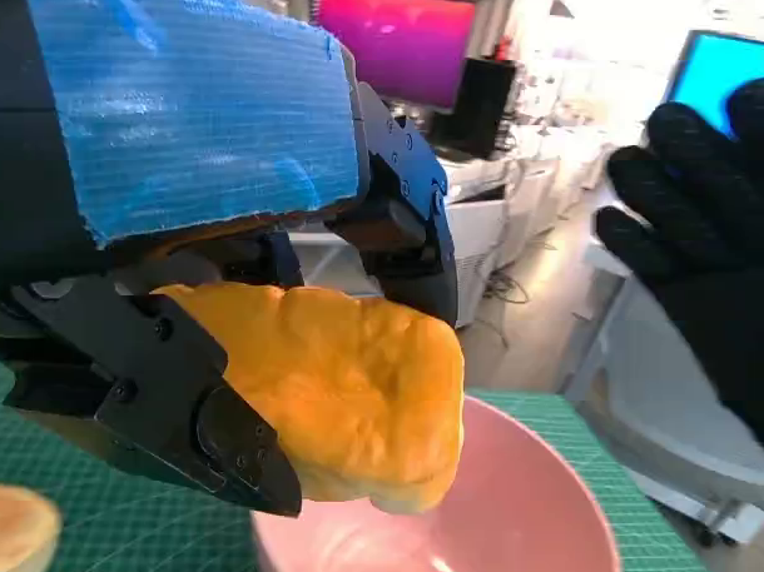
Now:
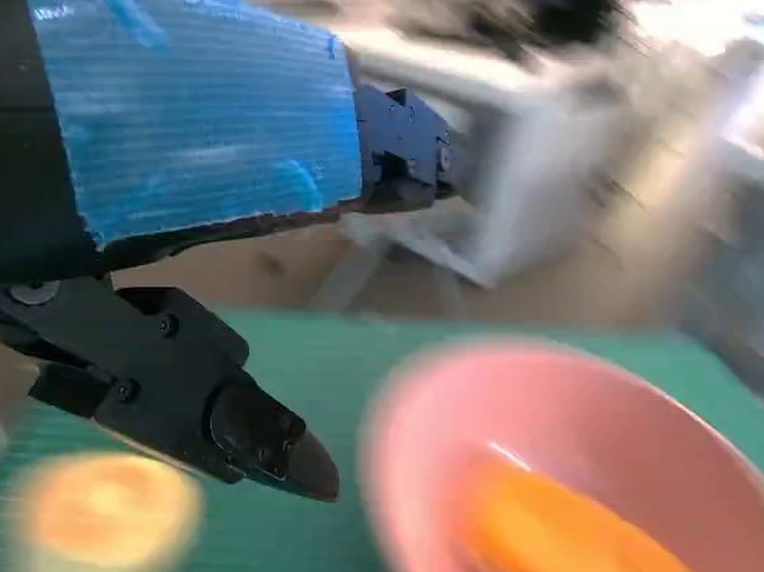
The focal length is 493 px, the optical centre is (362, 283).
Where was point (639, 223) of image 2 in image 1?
[523, 308]
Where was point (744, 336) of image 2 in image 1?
[606, 401]
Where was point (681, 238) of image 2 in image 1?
[559, 322]
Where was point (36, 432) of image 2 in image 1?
out of view
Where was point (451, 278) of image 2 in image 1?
hidden
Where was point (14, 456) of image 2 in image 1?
out of view
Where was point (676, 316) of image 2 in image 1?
[552, 386]
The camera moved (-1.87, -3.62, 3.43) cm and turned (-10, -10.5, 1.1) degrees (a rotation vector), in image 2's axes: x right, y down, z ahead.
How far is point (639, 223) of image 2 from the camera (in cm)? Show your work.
Same point in image 1: (523, 308)
Lens distortion: small
Without the rotation = (523, 308) rotated by (10, 10.5, -1.1) degrees = (632, 216)
Parallax in x = 632 - 639 = -7 px, too small to triangulate
Estimated depth ≈ 227.6 cm
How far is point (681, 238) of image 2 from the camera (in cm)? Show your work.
Same point in image 1: (559, 322)
Lens distortion: small
Without the rotation = (559, 322) rotated by (10, 10.5, -1.1) degrees = (674, 230)
Parallax in y = 230 - 238 = -8 px, too small to triangulate
Estimated depth ≈ 219.6 cm
